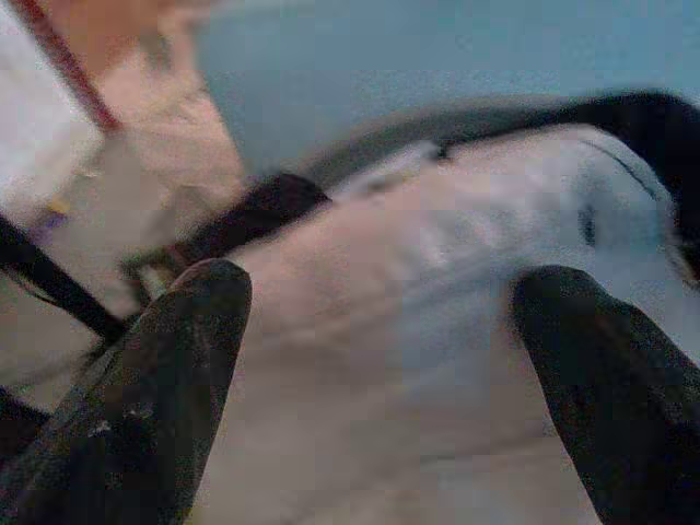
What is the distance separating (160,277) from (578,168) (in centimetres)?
77.5

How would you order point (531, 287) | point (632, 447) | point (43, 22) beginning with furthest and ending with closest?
point (43, 22)
point (531, 287)
point (632, 447)

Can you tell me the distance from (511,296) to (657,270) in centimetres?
3.9

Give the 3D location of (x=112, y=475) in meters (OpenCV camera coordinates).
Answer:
(-0.030, 0.027, 0.056)

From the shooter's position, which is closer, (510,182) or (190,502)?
(190,502)

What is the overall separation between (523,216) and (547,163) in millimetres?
13

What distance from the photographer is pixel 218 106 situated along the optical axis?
33.3 cm

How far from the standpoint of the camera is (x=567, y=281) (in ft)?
0.287

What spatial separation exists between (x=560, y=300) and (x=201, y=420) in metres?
0.068

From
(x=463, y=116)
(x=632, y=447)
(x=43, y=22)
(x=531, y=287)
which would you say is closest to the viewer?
(x=632, y=447)

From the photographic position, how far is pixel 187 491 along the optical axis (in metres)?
0.069

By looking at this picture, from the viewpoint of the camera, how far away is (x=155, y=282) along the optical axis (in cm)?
76.4

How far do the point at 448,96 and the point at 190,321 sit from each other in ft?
0.941

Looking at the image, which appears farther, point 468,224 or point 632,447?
point 468,224

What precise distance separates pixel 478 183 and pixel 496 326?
0.033 metres

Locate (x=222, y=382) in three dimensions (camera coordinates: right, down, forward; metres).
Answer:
(-0.025, 0.023, 0.086)

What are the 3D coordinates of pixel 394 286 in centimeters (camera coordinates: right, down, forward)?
(0.9, 0.5, 9.9)

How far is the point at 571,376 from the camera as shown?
7.9 centimetres

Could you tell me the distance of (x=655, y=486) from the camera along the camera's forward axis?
0.199 feet

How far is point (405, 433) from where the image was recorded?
11.2cm

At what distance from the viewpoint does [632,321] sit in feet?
0.234

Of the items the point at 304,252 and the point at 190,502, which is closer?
the point at 190,502

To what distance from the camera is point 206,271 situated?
9.4cm
